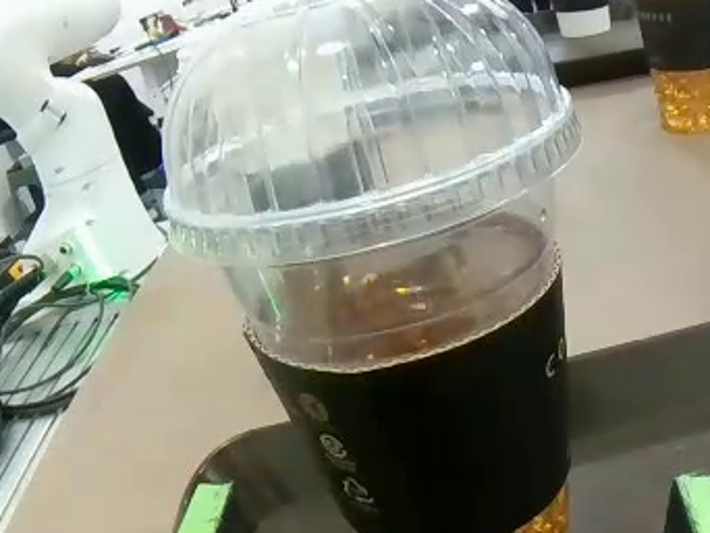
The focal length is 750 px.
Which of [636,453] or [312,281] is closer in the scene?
[312,281]

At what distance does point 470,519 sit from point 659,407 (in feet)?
0.439

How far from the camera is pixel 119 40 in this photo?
105.37 inches

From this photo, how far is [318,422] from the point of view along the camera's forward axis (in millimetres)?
161

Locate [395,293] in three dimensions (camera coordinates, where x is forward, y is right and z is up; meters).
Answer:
(0.139, 0.007, -0.005)

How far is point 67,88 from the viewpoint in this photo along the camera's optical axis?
0.847 m

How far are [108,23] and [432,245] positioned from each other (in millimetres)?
876

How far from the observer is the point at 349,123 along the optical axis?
0.435 ft

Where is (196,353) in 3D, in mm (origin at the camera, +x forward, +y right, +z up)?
(427, -92, -49)

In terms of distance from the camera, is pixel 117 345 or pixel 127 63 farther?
pixel 127 63

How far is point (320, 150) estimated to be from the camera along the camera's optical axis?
132 mm

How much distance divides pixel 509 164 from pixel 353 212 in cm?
3.0

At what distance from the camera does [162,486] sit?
325mm

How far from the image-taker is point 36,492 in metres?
0.346

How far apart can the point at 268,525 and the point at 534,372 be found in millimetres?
161

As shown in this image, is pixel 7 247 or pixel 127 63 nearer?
pixel 7 247

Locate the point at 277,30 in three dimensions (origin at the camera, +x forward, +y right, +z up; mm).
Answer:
(141, -16, 46)

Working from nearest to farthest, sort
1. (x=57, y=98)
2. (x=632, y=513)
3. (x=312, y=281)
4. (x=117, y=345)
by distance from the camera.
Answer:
(x=312, y=281), (x=632, y=513), (x=117, y=345), (x=57, y=98)

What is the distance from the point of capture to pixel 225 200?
13.6cm

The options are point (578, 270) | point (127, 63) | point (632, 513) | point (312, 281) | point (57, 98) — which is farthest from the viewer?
point (127, 63)

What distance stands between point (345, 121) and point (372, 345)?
43 mm

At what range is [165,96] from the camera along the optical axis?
261.0 centimetres

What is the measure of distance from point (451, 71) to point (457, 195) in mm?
25
